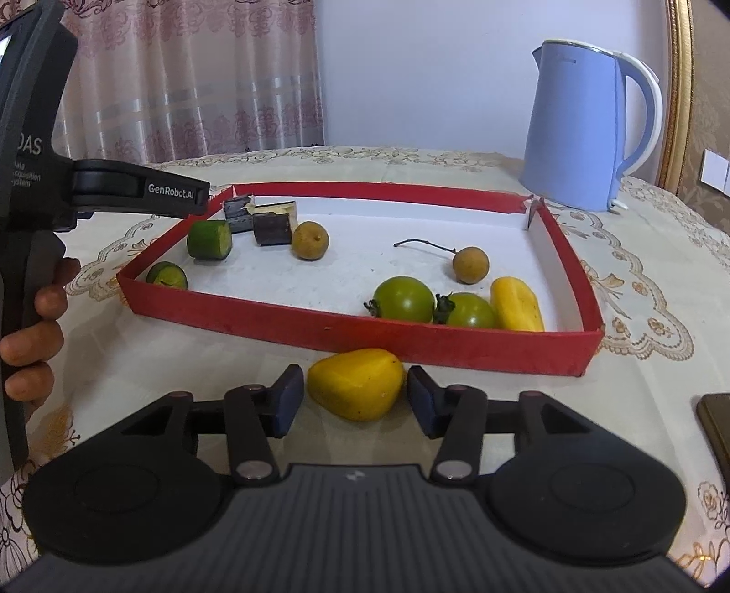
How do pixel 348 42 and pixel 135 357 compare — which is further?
pixel 348 42

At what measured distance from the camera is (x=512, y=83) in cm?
87.5

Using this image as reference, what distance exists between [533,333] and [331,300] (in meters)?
0.129

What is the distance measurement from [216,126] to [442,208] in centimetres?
94.1

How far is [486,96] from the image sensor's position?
944 millimetres

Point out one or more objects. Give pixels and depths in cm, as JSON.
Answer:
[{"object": "yellow fruit", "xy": [515, 305], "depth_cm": 16.4}, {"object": "blue kettle", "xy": [579, 127], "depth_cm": 32.7}, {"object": "red tray", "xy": [456, 340], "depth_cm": 15.5}]

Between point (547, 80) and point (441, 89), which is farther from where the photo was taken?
point (441, 89)

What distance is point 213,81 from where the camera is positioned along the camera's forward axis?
33.99 inches

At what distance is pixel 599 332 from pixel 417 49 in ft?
3.866

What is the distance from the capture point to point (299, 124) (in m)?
1.251

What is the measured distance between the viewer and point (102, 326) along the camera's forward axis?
0.205 m

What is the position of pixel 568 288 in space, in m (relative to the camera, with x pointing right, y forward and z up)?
(0.145, 0.199, 0.002)

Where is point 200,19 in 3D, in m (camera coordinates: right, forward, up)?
(-0.472, 0.702, 0.822)

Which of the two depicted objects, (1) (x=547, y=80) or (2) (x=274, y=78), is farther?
(2) (x=274, y=78)

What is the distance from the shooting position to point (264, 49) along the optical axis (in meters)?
0.975

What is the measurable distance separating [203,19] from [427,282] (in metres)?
1.078

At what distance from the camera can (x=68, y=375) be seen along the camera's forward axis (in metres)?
0.163

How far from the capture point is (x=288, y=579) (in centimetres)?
3.2
